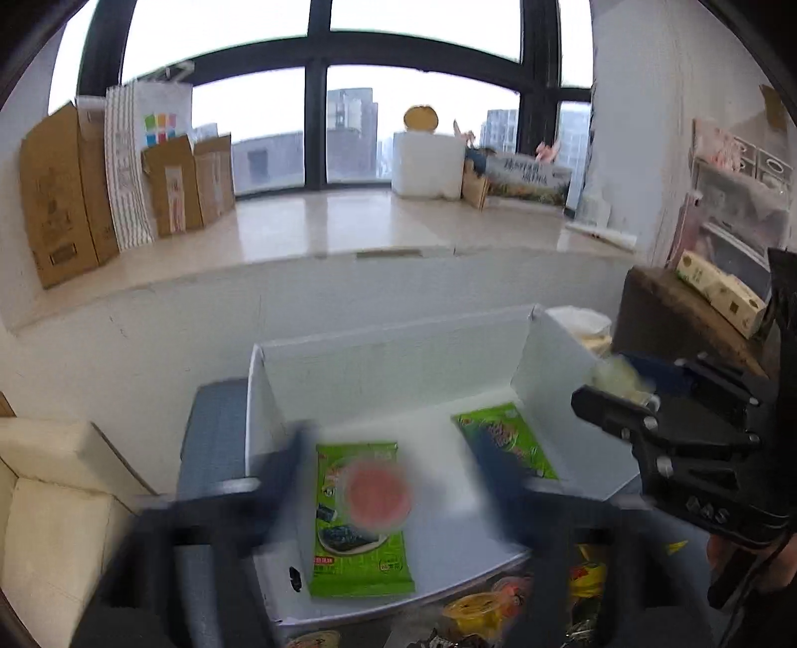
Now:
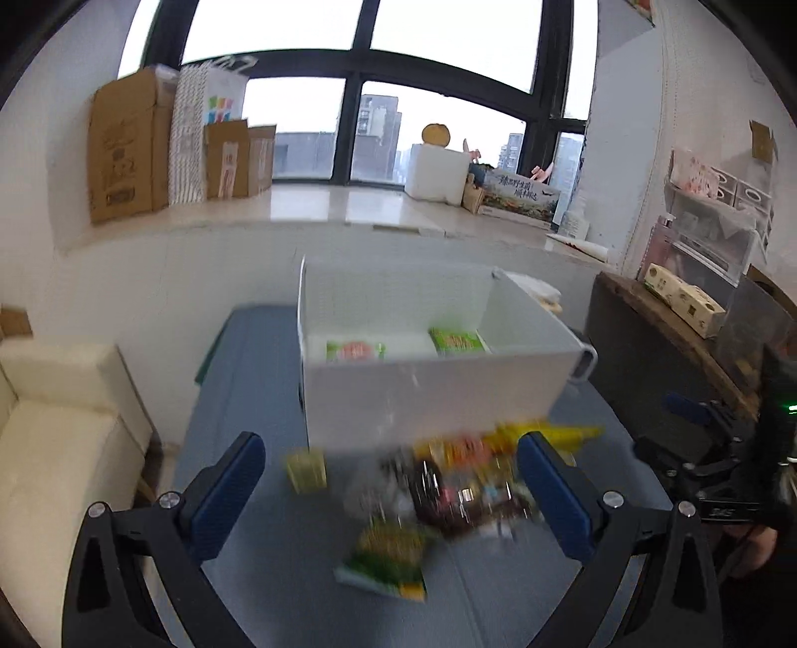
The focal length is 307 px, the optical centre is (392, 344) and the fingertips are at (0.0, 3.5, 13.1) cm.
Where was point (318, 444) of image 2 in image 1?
[328, 616]
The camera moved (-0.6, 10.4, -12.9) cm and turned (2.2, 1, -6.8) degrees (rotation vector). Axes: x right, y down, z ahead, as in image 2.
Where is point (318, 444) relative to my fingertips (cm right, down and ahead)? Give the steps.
In image 1: (328, 616)
Lens distortion: too large to triangulate
Depth by eye: about 27.3 cm
Right of the camera: about -7.0 cm
Down from the camera: about 9.4 cm
Offset = (right, down, depth) - fingertips = (-7.0, 9.4, 27.3) - (0.0, 3.5, 13.1) = (-7.0, 5.9, 14.2) cm
Between the fingers? no
